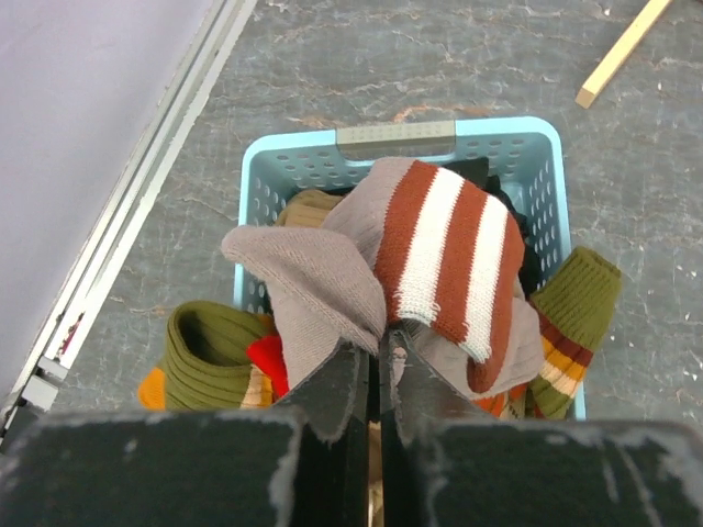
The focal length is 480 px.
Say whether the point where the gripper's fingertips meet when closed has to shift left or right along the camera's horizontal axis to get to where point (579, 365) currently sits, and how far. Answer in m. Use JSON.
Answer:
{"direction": "right", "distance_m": 0.115}

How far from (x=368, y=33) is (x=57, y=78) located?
0.857ft

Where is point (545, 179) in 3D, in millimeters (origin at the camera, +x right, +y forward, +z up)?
(129, 306, 56)

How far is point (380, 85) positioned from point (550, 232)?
20.5cm

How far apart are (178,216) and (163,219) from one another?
15 mm

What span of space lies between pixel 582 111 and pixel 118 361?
1.432ft

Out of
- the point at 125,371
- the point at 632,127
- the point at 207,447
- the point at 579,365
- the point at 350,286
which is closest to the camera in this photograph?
the point at 207,447

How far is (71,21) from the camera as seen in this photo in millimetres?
393

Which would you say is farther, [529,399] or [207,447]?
[529,399]

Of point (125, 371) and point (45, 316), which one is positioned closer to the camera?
point (125, 371)

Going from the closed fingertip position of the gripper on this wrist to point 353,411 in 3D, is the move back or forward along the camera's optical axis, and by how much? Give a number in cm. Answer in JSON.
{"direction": "back", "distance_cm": 7.2}

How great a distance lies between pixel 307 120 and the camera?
420mm

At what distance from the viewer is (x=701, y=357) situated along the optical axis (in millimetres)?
322

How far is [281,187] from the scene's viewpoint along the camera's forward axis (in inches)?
14.64

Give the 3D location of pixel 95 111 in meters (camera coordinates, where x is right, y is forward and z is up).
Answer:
(-0.231, 0.444, 0.138)

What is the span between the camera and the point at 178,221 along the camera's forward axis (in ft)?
1.39

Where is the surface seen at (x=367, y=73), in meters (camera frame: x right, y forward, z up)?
(0.015, 0.417, 0.167)

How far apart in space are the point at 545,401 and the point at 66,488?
26.5 centimetres

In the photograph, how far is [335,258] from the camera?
0.440ft

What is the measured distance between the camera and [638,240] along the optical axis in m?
0.34

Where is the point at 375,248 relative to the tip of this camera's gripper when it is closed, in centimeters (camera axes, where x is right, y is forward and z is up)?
(0.0, 0.3, 2.4)

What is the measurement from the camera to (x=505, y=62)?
39.4 cm

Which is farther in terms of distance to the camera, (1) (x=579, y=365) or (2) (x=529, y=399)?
(2) (x=529, y=399)

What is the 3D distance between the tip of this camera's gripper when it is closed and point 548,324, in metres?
0.14

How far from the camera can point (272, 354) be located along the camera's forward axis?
260mm

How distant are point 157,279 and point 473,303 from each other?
13.46 inches

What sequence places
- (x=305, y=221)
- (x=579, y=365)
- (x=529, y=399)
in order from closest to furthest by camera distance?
(x=579, y=365) < (x=529, y=399) < (x=305, y=221)
